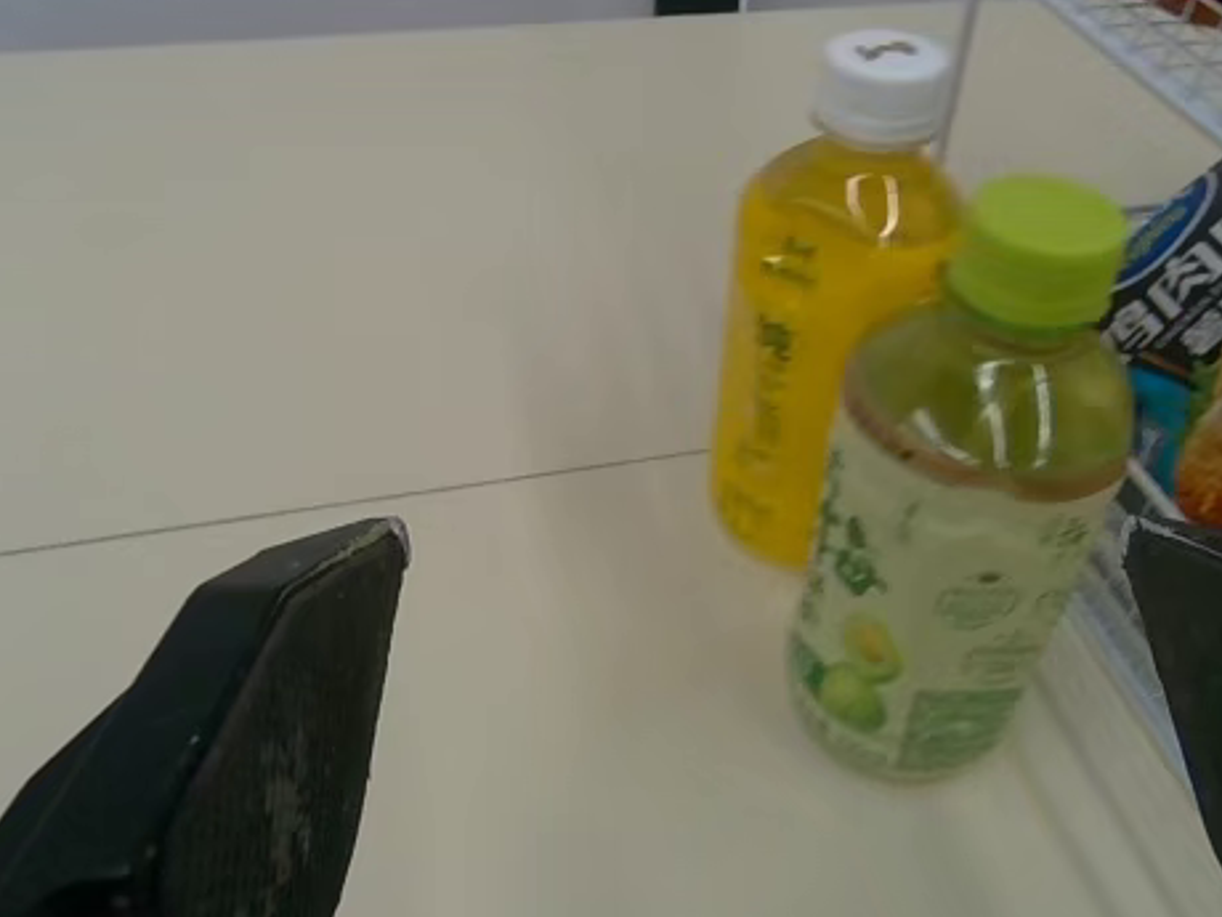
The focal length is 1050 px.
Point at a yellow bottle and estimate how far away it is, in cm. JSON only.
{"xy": [824, 317], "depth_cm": 26.4}
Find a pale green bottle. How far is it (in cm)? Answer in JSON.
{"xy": [968, 501], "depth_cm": 20.9}
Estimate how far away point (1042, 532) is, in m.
0.211
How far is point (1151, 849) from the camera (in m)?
0.258
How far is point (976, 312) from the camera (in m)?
0.202
